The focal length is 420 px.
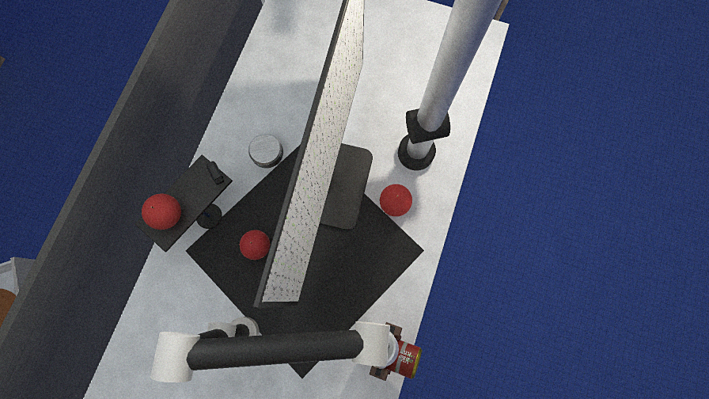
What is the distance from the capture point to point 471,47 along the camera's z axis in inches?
23.14

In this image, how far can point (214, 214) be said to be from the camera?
1.054 meters

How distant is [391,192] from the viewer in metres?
0.999

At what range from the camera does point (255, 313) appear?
100.5 cm

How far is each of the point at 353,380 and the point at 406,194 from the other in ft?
1.474

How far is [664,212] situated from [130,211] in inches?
87.81

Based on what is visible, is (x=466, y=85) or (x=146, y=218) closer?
(x=146, y=218)

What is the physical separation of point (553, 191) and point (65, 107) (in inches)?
96.55

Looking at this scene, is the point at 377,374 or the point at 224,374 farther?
the point at 224,374

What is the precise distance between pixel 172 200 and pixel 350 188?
41.9cm

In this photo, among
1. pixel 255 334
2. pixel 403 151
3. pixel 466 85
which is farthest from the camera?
pixel 466 85

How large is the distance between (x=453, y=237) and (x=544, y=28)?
1.232 metres

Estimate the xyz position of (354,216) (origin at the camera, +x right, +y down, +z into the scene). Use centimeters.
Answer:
(0.1, 4.3, 104.8)

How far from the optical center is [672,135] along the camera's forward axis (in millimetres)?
2065

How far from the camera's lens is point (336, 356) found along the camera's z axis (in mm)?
614

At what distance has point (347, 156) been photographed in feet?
3.561

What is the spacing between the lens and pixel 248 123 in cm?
112.1

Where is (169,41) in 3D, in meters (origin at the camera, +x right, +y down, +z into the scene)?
(-0.471, -0.402, 1.070)

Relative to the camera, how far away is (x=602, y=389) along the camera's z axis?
179.8cm

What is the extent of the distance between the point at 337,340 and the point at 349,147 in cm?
58.5

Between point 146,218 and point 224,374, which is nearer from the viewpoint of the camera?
point 146,218

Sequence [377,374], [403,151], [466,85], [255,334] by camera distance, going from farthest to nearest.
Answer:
1. [466,85]
2. [403,151]
3. [255,334]
4. [377,374]

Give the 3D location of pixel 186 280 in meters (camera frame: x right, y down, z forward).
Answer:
(-0.411, 0.198, 1.025)
